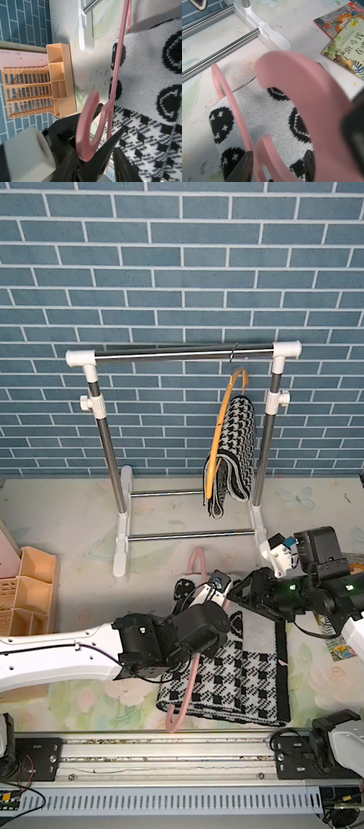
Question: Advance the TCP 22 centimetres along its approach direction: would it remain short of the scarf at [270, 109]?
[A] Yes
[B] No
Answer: [B] No

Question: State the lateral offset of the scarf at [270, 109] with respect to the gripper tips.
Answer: 1.4 centimetres to the left

